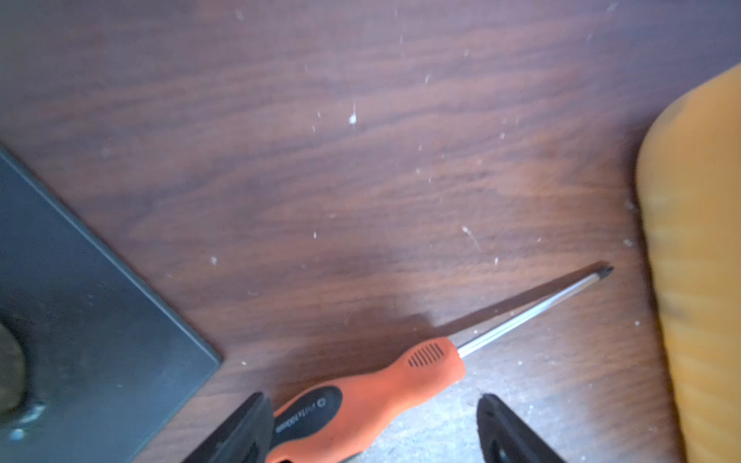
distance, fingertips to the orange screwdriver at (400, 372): 2.4 centimeters
